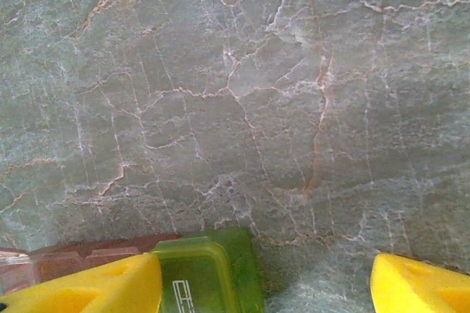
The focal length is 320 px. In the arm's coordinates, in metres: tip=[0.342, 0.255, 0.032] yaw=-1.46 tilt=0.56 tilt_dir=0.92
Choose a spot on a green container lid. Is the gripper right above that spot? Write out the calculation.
Green container lid: pixel (211, 306)
Spot straight below the gripper: (283, 252)
Gap right in the picture ≈ -0.012 m
Gap up in the picture ≈ -0.009 m
Picture right, in the arm's axes = (cos(yaw), sin(yaw)) = (cos(-1.46), sin(-1.46)) = (0.111, -0.994)
Picture up, in the arm's axes = (-sin(yaw), cos(yaw)) = (0.994, 0.111)
Move = gap right × picture right + gap up × picture up = -0.012 × (0.111, -0.994) + (-0.009) × (0.994, 0.111) = (-0.010, 0.011) m
Goal = tip + move = (0.342, 0.255) + (-0.010, 0.011) = (0.332, 0.266) m
Distance to move = √((-0.010)² + 0.011²) = 0.015 m
Lined up (within 0.02 m)? 0.015 < 0.02, so yes
